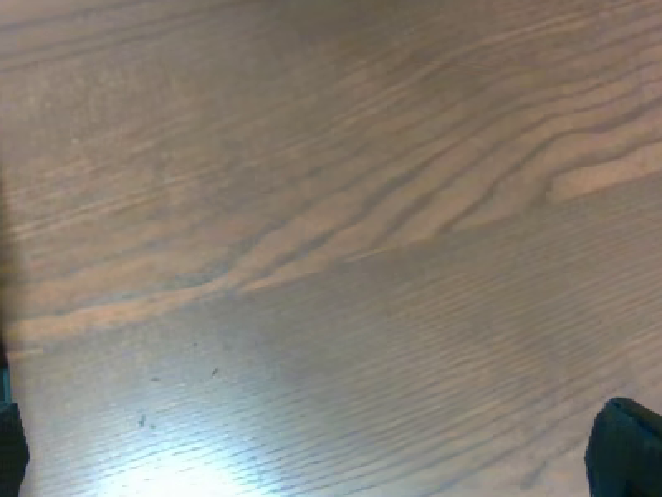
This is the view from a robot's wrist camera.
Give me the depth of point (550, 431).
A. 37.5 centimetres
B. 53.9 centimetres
A
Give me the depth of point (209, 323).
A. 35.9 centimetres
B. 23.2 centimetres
A
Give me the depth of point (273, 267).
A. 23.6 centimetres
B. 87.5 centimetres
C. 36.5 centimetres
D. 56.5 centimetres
C
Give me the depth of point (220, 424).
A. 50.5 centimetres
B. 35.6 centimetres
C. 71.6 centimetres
B
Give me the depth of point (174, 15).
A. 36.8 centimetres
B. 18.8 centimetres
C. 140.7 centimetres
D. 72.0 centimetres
A
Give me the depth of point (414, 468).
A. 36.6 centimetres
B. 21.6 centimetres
A
